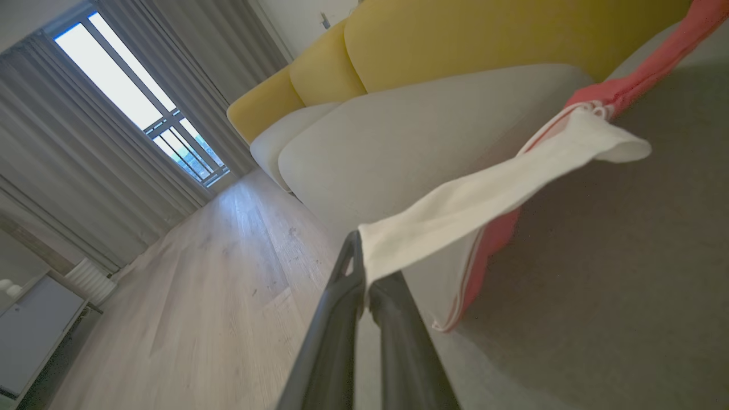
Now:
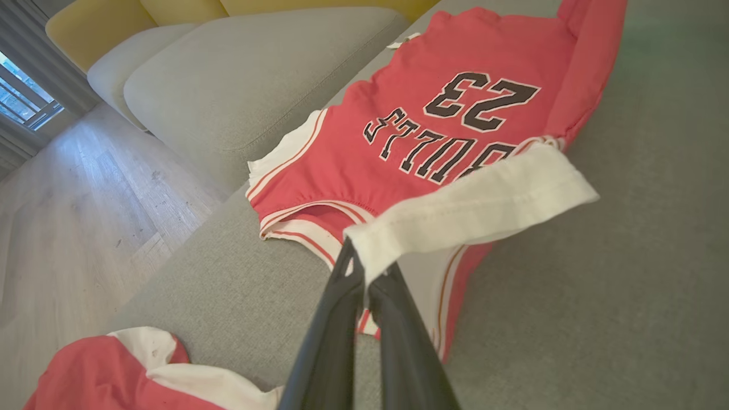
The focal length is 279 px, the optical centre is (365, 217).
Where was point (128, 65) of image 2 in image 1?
[283, 138]
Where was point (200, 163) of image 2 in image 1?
[346, 230]
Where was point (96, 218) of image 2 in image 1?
[240, 265]
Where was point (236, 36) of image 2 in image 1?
[382, 108]
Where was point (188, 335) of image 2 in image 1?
out of view
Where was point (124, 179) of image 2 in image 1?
[266, 232]
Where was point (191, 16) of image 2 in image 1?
[334, 96]
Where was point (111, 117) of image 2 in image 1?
[262, 179]
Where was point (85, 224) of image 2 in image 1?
[231, 269]
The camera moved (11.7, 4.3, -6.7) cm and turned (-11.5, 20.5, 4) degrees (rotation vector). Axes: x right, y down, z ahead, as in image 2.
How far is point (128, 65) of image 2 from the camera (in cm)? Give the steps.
Match in image 1: (283, 138)
Lens distortion: too large to triangulate
Estimated depth ≈ 120.4 cm
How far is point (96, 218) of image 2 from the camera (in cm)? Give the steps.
Match in image 1: (240, 265)
Lens distortion: too large to triangulate
Estimated depth ≈ 121.5 cm
